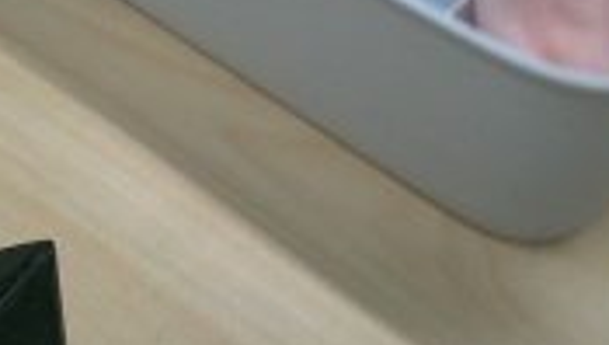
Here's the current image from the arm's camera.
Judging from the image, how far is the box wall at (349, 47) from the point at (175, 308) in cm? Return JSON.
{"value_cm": 8.6}
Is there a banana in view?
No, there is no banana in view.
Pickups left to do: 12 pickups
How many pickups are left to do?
12 pickups
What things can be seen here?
A grey bin with something pinkish inside, a pale wooden surface, and a black gripper tip.
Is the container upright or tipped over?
The container is upright.
